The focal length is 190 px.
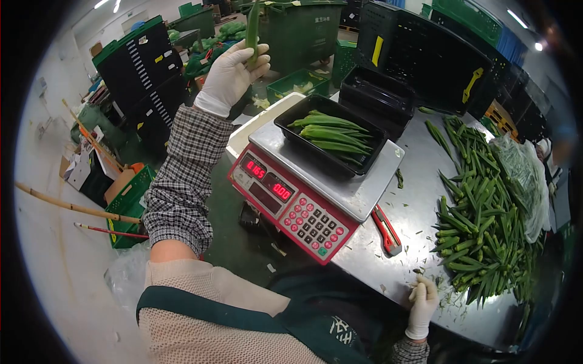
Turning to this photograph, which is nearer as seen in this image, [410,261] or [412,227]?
[410,261]

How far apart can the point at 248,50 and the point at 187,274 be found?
1.018 ft

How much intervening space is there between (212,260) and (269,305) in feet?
3.37

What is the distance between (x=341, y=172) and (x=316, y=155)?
6.1 centimetres

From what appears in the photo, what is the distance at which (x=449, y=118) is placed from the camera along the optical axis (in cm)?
63.6

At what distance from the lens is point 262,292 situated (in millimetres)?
315

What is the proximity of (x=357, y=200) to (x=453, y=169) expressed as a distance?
0.48 metres

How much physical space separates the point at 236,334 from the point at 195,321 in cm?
4.6

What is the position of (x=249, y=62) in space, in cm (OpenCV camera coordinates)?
(-7.9, -19.7, 24.9)

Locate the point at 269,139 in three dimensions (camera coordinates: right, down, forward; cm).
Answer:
(-6.1, -9.2, 38.2)

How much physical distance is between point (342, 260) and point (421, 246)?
0.21 m

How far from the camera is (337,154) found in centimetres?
34.8

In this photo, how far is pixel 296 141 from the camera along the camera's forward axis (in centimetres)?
38.0

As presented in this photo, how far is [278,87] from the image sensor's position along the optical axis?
2.00 m

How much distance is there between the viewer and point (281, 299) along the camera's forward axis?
0.33m

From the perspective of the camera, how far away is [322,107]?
40.7 cm

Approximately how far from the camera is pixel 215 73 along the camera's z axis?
20.5 centimetres

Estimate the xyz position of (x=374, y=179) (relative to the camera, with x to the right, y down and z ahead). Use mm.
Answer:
(150, -7, 347)

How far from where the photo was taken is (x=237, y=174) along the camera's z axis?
41.5 cm
